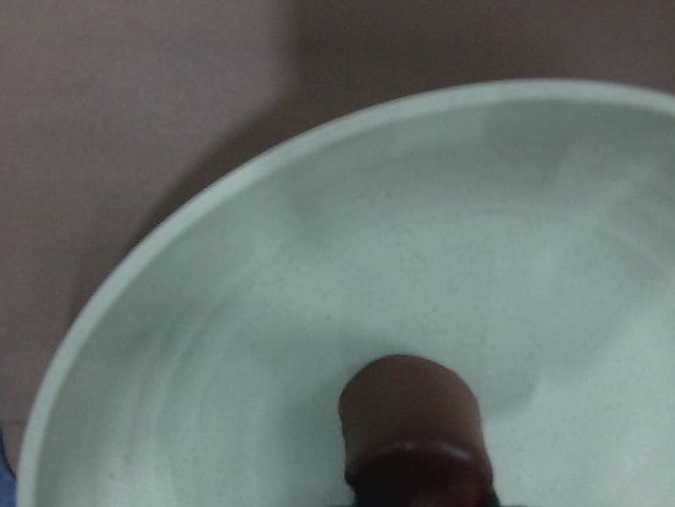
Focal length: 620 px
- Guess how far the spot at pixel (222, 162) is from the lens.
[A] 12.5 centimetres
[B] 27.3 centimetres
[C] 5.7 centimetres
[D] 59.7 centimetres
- [A] 12.5 centimetres
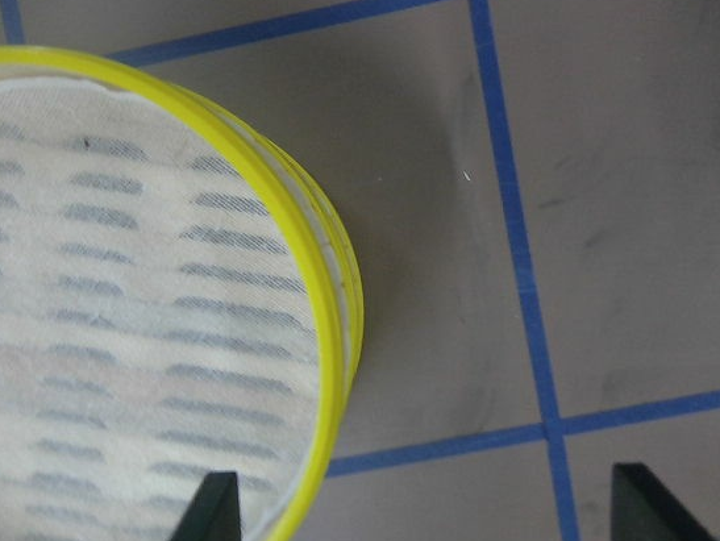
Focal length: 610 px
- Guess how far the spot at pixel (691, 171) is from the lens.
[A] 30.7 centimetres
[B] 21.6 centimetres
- [A] 30.7 centimetres
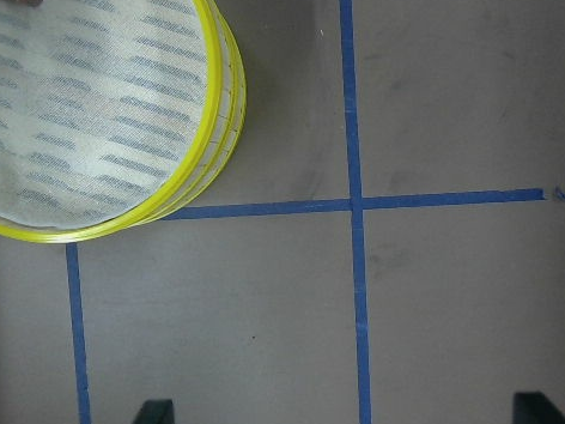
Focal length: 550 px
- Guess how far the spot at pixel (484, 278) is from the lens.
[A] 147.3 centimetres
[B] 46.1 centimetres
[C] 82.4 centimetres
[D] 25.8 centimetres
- [B] 46.1 centimetres
